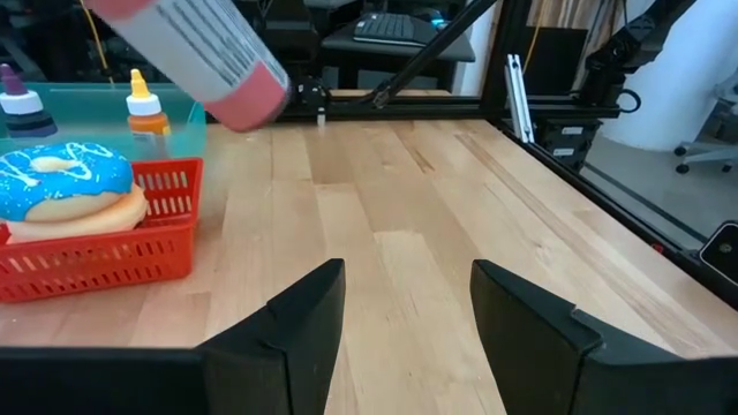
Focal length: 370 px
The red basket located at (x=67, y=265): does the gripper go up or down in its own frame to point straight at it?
Down
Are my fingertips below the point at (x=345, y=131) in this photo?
Yes
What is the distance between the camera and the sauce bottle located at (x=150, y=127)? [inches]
Roughly 14.3 inches
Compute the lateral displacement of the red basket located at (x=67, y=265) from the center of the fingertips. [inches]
Left by 8.7 inches
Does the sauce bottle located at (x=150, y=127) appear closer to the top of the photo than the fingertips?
Yes
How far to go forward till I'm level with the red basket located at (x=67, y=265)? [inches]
Roughly 5.1 inches
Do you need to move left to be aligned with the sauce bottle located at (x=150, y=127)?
Yes
